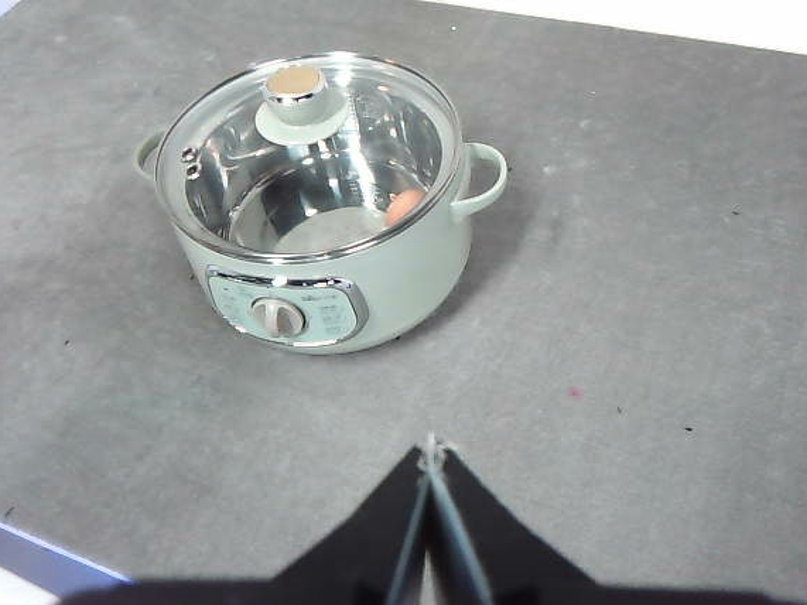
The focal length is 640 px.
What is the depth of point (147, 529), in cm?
47.3
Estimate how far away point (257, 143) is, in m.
0.559
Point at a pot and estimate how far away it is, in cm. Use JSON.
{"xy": [327, 255], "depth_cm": 44.0}
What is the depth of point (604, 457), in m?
0.483
